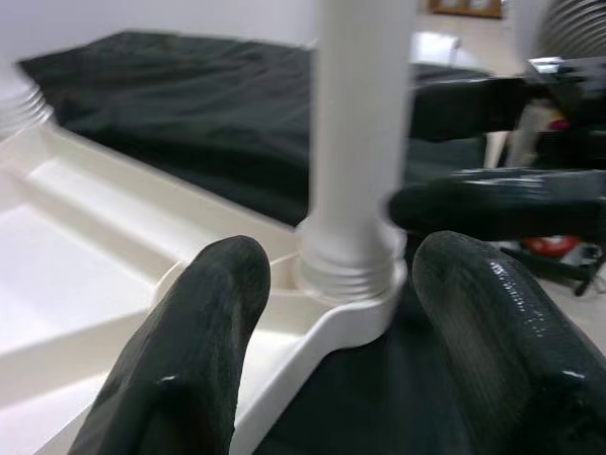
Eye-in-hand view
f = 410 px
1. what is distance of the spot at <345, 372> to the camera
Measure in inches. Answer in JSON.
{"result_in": 8.0}
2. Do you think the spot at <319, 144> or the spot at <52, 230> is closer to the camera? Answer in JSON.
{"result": "spot at <319, 144>"}
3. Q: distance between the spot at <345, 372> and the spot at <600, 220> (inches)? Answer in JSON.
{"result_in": 5.1}
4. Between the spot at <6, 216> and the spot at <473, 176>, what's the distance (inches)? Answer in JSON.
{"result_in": 11.7}
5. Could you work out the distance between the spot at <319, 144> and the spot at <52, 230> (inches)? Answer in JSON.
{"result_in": 7.9}
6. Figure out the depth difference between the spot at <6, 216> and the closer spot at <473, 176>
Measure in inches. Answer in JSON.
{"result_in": 5.6}
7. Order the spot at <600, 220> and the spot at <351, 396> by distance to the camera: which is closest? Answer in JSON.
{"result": "spot at <600, 220>"}
